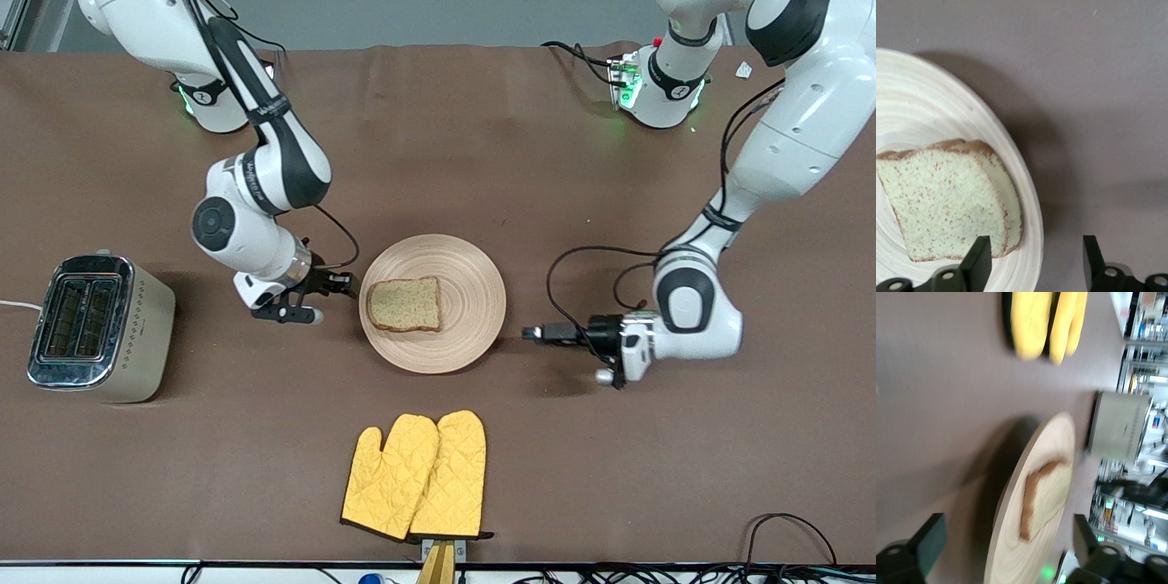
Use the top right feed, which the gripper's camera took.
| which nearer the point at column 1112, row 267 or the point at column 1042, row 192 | point at column 1112, row 267 |
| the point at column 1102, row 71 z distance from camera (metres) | 0.20 |
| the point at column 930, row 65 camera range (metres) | 0.21 |
